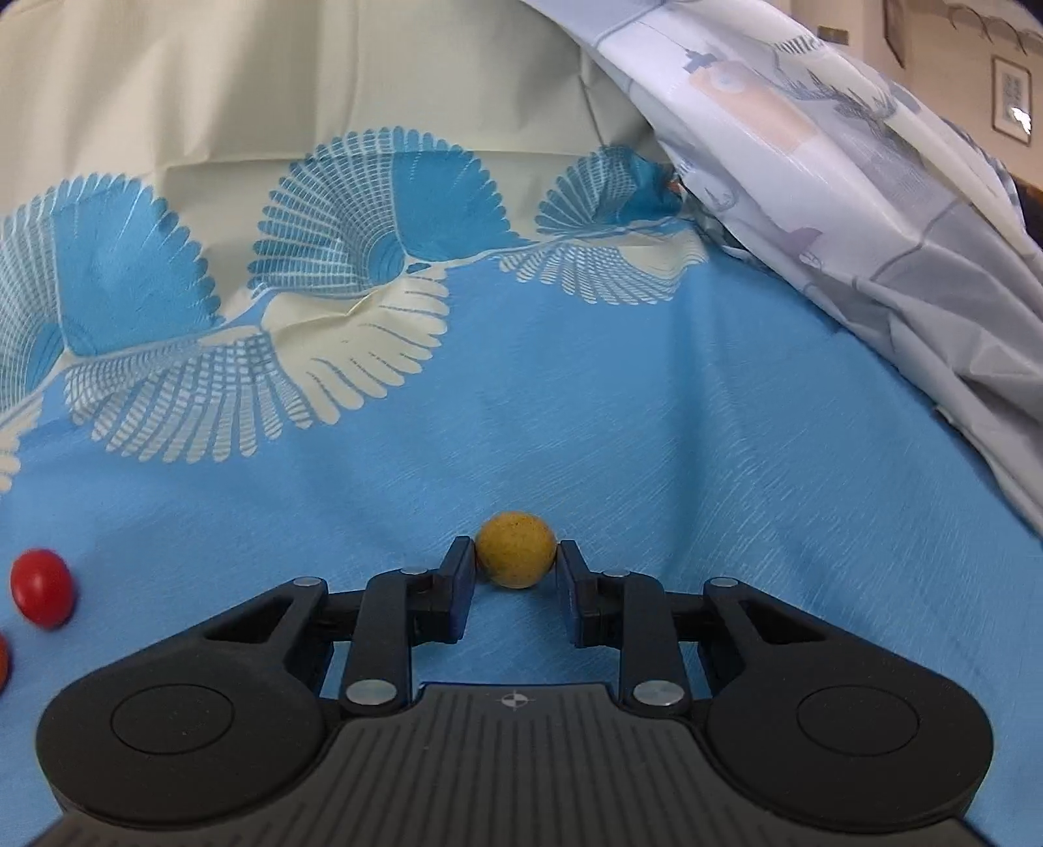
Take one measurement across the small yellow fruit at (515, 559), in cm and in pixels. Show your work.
Real span: about 2.1 cm
Edges: (515, 511), (515, 589)
Span in the image = 589 - 511 = 78 px
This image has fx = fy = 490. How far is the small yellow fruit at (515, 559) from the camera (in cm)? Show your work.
Distance from the camera = focal length * real span / span in the image = 490 * 2.1 / 78 = 13.2 cm
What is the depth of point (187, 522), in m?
0.154
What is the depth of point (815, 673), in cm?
5.5
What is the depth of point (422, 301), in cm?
28.4
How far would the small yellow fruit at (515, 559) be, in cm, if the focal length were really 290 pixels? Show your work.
Distance from the camera = focal length * real span / span in the image = 290 * 2.1 / 78 = 7.8 cm
